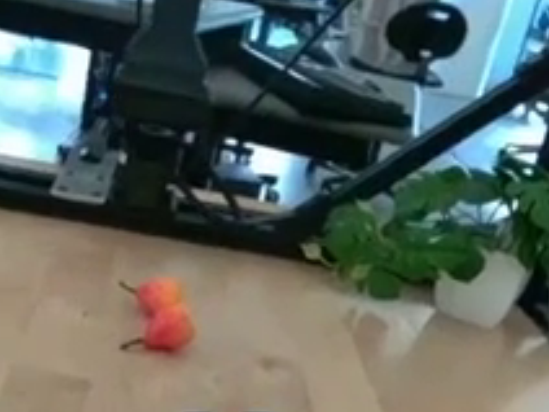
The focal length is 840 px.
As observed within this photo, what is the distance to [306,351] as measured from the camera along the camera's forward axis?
59.8cm

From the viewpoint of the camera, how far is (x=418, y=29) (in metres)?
4.29

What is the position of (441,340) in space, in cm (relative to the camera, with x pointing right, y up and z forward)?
(12.9, -10.7, 67.8)

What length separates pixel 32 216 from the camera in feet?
2.40

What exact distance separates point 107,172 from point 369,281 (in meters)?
0.28

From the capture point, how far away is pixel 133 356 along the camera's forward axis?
530mm

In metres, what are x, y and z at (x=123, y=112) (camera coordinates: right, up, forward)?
(-0.136, 0.082, 0.745)

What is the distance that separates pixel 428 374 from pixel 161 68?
1.125ft

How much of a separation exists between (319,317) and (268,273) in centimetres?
8.5

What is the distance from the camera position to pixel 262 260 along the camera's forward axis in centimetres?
75.5

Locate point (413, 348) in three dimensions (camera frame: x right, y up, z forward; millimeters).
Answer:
(102, -109, 648)

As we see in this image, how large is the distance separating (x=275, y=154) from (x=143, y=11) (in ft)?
0.86

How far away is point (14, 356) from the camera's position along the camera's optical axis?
19.37 inches

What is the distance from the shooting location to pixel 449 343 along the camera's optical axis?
676 mm

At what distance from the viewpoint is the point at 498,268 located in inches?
27.52

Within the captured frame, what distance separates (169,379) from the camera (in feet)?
1.68

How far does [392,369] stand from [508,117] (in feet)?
0.93
